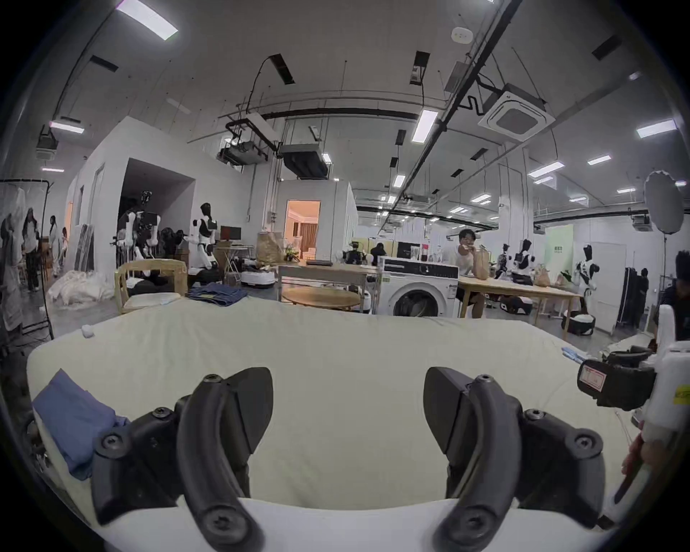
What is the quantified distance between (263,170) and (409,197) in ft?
17.599

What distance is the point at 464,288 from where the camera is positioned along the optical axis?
55.16 inches

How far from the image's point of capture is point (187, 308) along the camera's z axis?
2.280 ft

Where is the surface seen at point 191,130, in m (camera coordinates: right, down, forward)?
(-4.072, -3.879, 3.442)

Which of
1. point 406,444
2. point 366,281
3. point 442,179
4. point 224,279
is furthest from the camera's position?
point 442,179

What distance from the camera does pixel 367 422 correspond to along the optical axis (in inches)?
12.02

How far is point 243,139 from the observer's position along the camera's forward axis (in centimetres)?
430.1

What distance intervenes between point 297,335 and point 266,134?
4937 mm

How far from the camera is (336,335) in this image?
2.302 ft

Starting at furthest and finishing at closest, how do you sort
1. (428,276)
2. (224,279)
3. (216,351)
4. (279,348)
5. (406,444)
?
(224,279)
(428,276)
(279,348)
(216,351)
(406,444)

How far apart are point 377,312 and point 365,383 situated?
1.057 meters

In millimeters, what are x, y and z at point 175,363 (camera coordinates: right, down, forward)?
(-406, 208, 349)

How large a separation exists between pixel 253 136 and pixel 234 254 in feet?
10.982

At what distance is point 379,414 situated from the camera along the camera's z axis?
0.328 m

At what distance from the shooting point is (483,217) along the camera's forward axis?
21.532 feet

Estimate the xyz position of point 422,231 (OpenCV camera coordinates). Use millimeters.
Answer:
(2857, -1687, 7178)

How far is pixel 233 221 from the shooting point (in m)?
5.204

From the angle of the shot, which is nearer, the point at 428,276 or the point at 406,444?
the point at 406,444

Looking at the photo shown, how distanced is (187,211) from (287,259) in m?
3.900

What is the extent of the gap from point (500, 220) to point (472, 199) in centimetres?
160.3

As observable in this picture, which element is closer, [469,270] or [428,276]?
[428,276]

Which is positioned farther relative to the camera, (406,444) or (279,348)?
(279,348)

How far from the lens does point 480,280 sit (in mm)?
1654
